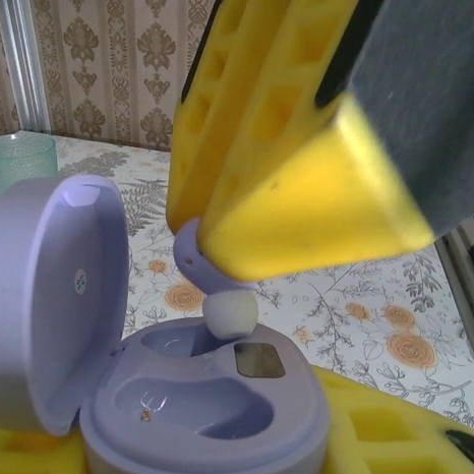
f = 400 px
I want the one farther from the camera, the teal cup or the earbud. Answer: teal cup
Any idea how wide the earbud is? Measure in cm. Digits only. Answer: 1.2
